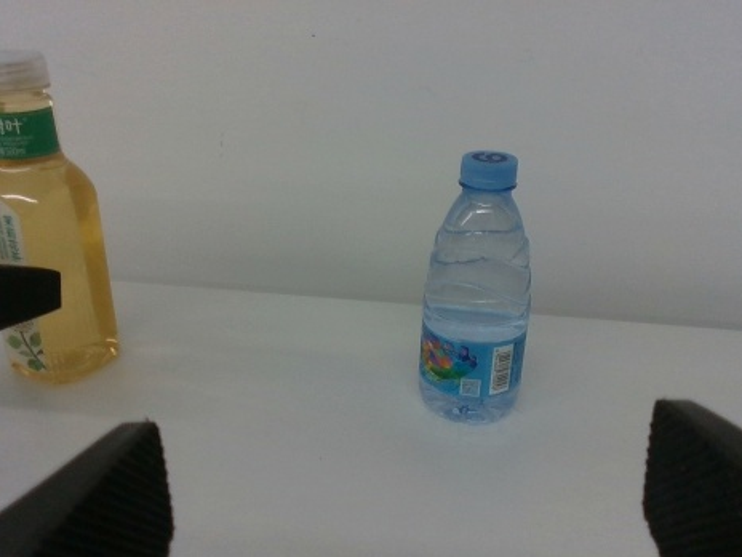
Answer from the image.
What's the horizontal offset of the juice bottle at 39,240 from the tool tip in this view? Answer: 21.5 cm left.
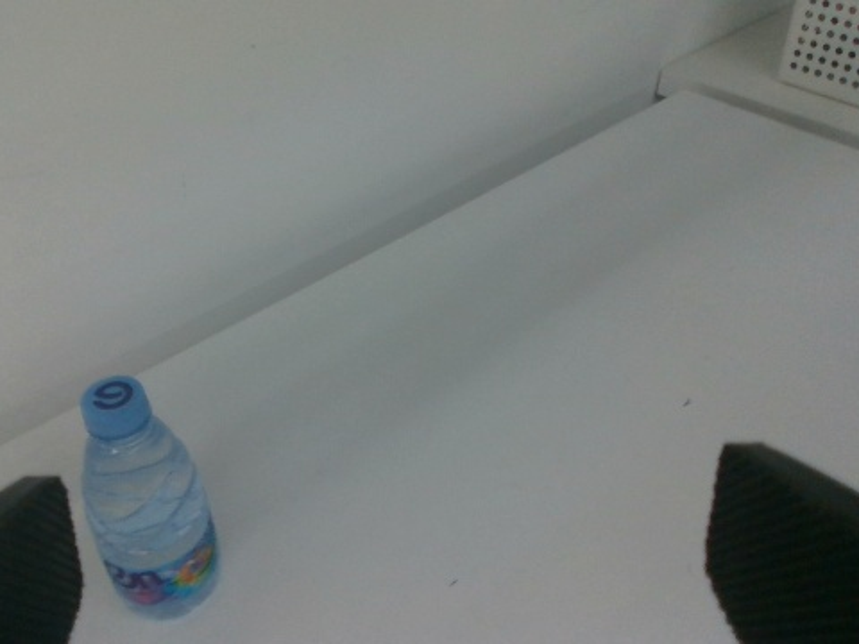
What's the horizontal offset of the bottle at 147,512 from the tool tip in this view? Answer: 11.3 cm left.
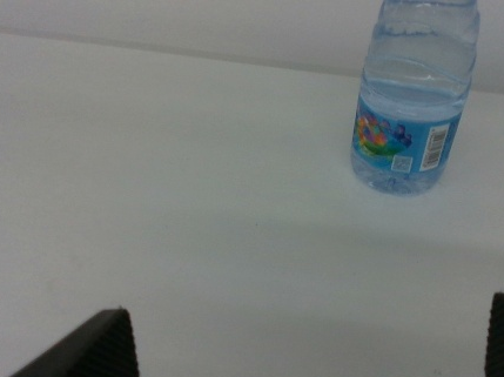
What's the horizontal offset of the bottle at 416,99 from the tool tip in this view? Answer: 7.2 cm right.
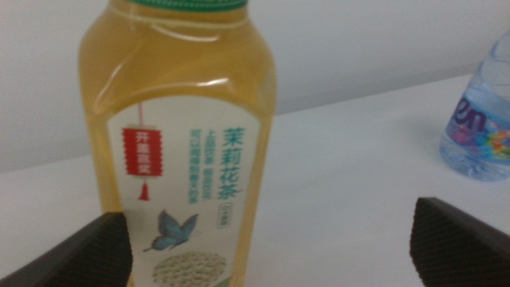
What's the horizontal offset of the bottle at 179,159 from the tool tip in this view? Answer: 2.8 cm left.
